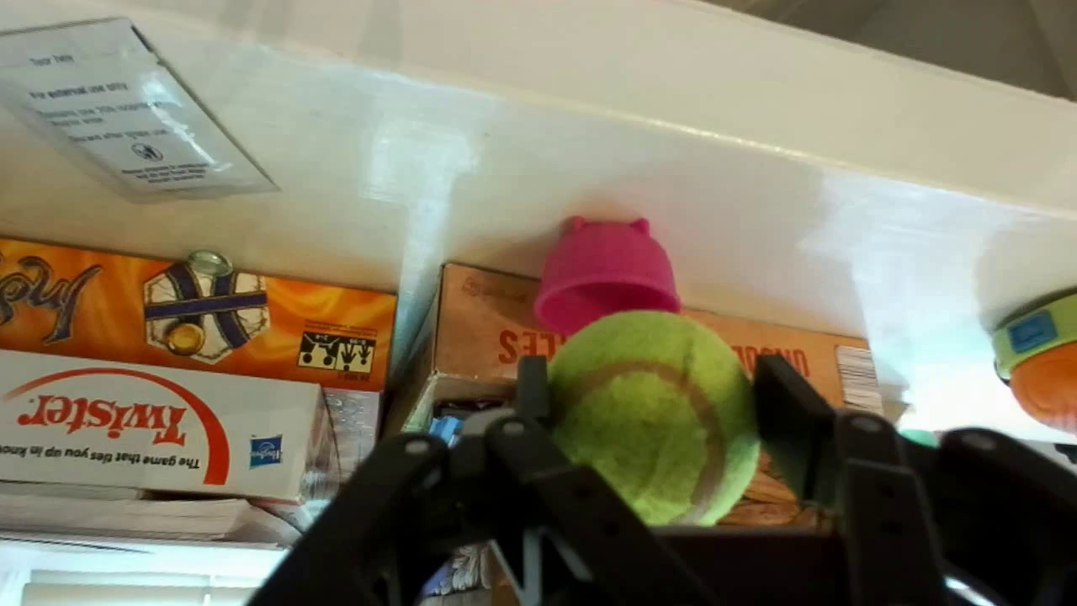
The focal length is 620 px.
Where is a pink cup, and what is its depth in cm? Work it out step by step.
Location: (607, 274)
Opposite edges: (542, 282), (666, 255)
Apparent size = √((666 - 542)² + (282 - 255)²) = 127 px
Physical size ≈ 4.9 cm
Distance = focal length × physical size / apparent size = 620 × 4.9 / 127 = 23.9 cm
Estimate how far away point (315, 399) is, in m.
0.274
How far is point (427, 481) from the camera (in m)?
0.108
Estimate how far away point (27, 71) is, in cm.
18.2
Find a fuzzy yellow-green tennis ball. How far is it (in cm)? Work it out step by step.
Location: (649, 381)
Opposite edges: (572, 337), (747, 484)
Apparent size = √((747 - 572)² + (484 - 337)²) = 229 px
Physical size ≈ 5.7 cm
Distance = focal length × physical size / apparent size = 620 × 5.7 / 229 = 15.4 cm
